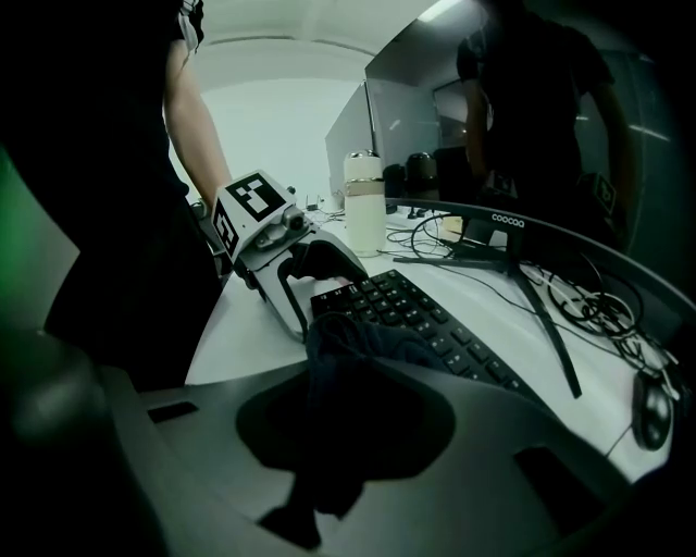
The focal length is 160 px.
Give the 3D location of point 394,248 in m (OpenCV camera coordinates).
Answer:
(0.108, -0.065, 0.365)

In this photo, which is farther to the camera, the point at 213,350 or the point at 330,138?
the point at 330,138

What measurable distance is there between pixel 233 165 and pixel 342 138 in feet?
5.43

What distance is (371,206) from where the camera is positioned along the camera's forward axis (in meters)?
0.29

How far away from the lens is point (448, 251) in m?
0.31

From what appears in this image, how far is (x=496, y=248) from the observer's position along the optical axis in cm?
27.7

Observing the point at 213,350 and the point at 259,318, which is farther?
the point at 259,318

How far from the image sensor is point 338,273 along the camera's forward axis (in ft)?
0.81

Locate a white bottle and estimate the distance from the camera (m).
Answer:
(364, 201), 0.283 m

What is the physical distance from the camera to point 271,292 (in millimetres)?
148

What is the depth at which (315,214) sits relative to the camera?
0.96 meters

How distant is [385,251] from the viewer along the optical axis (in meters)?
0.34

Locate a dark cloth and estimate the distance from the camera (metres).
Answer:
(350, 364), 0.094 metres

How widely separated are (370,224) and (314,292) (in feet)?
0.55

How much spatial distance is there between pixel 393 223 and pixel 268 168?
5.606 feet

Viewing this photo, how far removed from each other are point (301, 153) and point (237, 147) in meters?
0.75

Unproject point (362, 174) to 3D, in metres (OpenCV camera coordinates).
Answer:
(0.027, -0.181, 0.261)

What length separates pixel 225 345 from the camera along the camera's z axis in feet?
0.53

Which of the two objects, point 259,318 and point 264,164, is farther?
point 264,164
